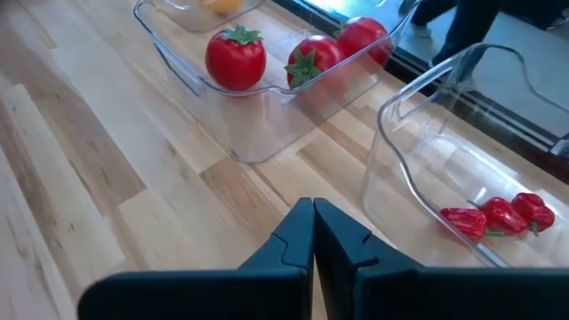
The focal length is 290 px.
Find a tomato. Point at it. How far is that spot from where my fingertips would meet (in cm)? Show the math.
Where the fingertips would meet: pixel (317, 210), depth ≈ 10.9 cm
Tomato: pixel (236, 53), depth ≈ 30.1 cm
Forward = object depth - fingertip depth = 30.1 - 10.9 = 19.2 cm
Right of the fingertips ≈ -6.6 cm
Down from the fingertips ≈ -13.1 cm
Total distance = √(forward² + right² + down²) = √(19.2² + (-6.6)² + (-13.1)²) = 24.2 cm
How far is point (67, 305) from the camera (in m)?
0.215
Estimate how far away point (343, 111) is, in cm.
34.3
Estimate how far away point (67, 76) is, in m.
0.356
